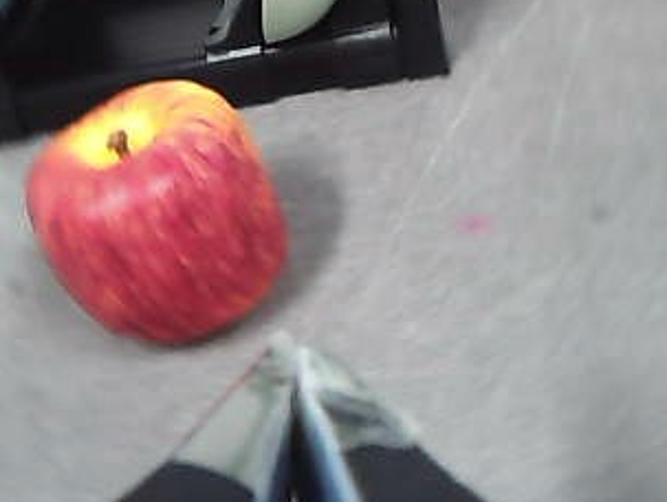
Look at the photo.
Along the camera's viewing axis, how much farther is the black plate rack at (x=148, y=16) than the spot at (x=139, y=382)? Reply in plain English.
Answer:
Close to 16.0 centimeters.
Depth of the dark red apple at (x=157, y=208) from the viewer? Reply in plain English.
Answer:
About 26.4 centimeters.
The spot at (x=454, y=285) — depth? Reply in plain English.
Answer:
Around 29.5 centimeters.
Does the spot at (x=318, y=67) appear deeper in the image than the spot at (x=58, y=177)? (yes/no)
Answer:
yes
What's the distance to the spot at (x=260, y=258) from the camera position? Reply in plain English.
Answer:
It's 28.7 centimeters away.
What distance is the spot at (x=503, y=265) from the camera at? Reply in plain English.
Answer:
I'd say 29.6 centimeters.
